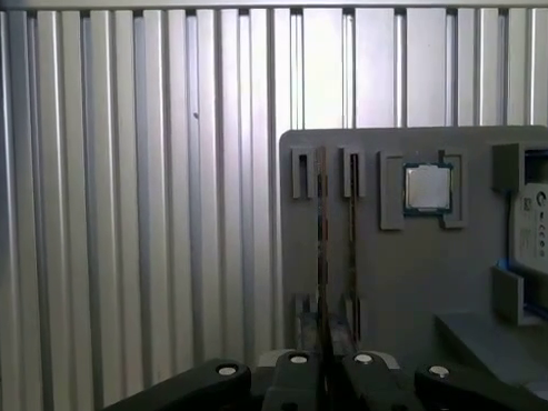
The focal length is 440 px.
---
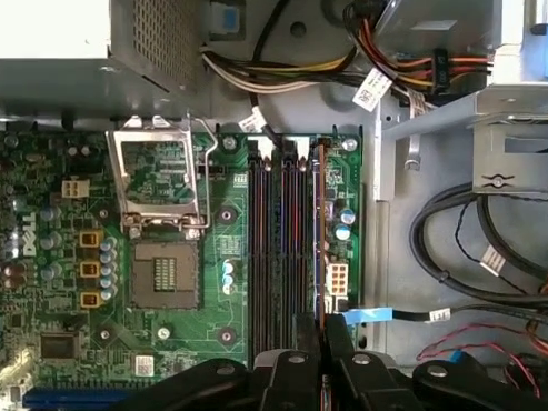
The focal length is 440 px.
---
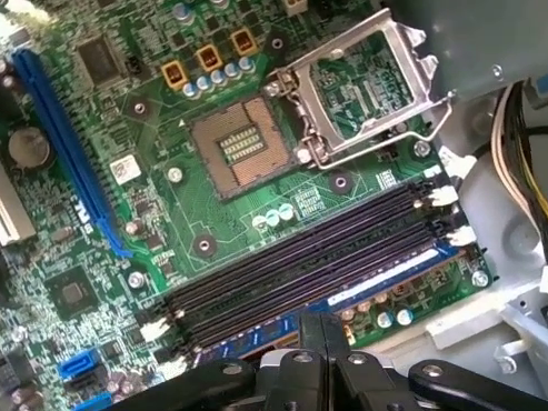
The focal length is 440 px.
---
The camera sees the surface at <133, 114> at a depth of 21.9 cm.
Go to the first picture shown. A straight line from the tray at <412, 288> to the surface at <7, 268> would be 31.2 cm long.
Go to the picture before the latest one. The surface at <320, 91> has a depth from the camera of 27.0 cm.
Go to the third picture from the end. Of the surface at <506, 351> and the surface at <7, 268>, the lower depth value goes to the surface at <506, 351>.
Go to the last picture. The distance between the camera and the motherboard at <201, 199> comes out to 22.2 cm.
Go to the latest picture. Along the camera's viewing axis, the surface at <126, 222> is 22.4 cm out.
